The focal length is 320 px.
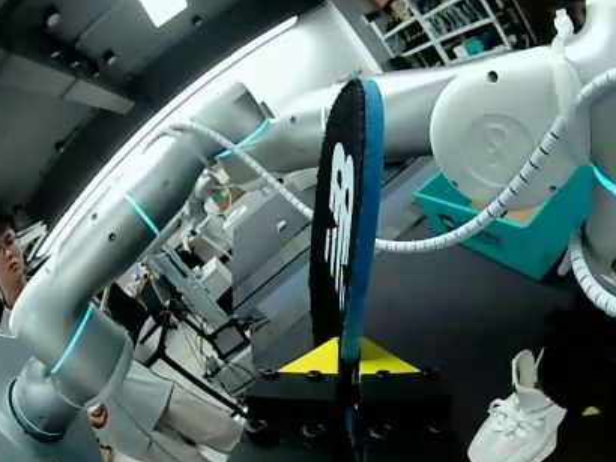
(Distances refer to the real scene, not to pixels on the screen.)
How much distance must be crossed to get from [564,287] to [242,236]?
2.09 meters

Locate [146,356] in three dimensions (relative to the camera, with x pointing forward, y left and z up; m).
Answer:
(1.662, 1.018, -0.764)

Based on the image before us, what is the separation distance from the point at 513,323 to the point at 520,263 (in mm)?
119

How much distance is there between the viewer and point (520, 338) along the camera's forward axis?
418 millimetres

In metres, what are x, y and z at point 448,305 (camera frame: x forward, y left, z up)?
(0.595, -0.287, -0.157)

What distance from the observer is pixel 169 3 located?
5.426 feet

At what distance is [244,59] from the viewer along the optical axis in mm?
4216

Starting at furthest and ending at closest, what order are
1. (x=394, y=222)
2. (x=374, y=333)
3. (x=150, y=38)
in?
1. (x=150, y=38)
2. (x=394, y=222)
3. (x=374, y=333)

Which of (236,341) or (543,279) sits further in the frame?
(236,341)

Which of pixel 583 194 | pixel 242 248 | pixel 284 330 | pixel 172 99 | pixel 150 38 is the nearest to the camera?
pixel 583 194

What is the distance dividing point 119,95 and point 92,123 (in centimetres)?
104.0

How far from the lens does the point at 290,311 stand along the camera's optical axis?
1.01m

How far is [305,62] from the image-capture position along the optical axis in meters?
4.35

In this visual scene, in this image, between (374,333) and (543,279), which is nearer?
(543,279)

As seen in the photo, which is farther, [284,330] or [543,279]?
[284,330]

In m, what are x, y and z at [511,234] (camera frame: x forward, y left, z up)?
(0.464, -0.349, -0.008)

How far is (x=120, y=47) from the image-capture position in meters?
3.00

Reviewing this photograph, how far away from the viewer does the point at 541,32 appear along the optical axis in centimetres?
208.5

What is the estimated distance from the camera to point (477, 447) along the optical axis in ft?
0.96

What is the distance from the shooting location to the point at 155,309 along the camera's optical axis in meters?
2.13

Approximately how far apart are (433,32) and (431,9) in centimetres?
35.1

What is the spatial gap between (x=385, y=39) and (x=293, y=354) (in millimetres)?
5013

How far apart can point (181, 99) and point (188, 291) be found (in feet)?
10.91
